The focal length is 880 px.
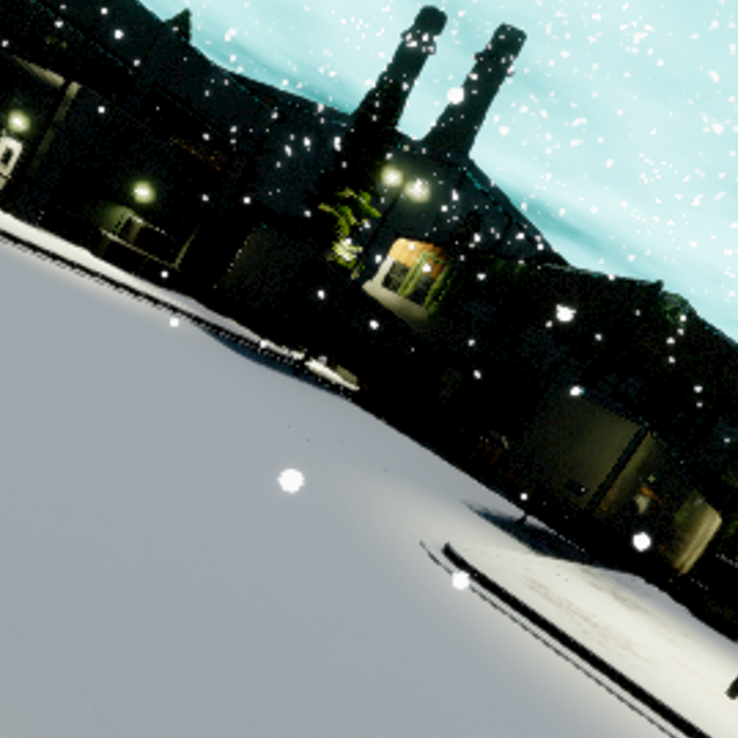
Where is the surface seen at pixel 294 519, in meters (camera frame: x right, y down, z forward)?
(-1.13, 2.20, 12.65)

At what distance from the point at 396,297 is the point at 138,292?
1877cm

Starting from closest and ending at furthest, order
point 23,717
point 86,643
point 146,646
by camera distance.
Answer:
1. point 23,717
2. point 86,643
3. point 146,646

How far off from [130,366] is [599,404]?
1270cm

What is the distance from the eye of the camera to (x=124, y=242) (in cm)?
3150

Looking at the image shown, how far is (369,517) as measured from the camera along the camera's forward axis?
52.0ft

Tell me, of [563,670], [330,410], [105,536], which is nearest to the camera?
[105,536]

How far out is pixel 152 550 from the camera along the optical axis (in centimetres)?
829

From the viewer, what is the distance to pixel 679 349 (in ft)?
127

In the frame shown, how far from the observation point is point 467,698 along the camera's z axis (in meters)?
9.66

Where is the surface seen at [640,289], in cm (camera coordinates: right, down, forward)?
(1101, -326, 3994)

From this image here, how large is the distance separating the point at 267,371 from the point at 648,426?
11.9m

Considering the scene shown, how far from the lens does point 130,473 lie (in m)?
10.2

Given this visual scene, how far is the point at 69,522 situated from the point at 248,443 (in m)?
8.30

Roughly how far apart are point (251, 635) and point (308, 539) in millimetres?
4271

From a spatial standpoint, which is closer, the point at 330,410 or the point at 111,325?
the point at 111,325

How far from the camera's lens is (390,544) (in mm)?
14741

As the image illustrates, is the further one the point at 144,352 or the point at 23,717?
the point at 144,352

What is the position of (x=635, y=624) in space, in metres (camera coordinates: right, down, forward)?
(5.36, 5.38, 19.53)

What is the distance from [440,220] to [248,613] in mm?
57011

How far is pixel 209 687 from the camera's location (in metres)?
6.40

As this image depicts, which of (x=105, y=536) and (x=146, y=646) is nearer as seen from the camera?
(x=146, y=646)

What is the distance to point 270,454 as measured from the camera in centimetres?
1620
